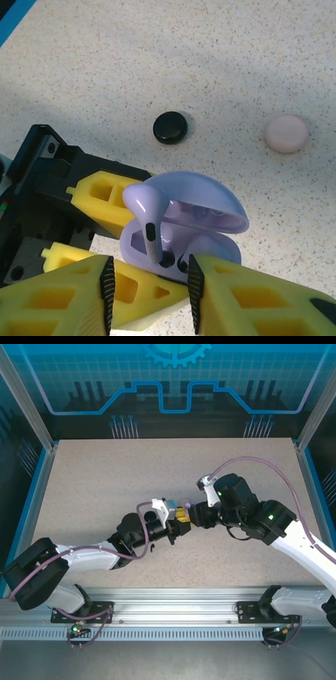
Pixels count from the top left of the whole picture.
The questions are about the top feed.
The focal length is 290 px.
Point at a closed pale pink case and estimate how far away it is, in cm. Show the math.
Position in the image: (287, 134)
Opposite edges: (286, 114), (286, 153)
Size in the image = 153 - 114 = 39 px
Real size: about 4.8 cm
Depth = focal length * real size / size in the image = 290 * 4.8 / 39 = 35.7 cm
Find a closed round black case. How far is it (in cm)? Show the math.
Position in the image: (169, 126)
Opposite edges: (153, 128), (187, 128)
Size in the image = 187 - 153 = 34 px
Real size: about 4.8 cm
Depth = focal length * real size / size in the image = 290 * 4.8 / 34 = 40.9 cm
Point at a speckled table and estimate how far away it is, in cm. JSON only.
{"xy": [264, 48], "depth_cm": 41.8}
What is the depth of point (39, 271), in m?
0.127
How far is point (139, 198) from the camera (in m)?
0.100
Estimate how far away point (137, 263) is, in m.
0.120
